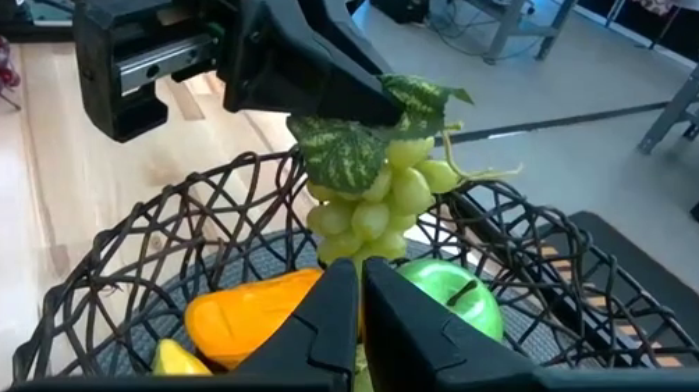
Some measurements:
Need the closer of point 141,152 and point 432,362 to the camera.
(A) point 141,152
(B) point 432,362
B
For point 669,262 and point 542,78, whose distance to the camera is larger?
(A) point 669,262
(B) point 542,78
B
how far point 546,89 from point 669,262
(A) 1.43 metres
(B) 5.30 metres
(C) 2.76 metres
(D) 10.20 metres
A
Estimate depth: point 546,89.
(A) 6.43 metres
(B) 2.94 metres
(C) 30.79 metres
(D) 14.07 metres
B
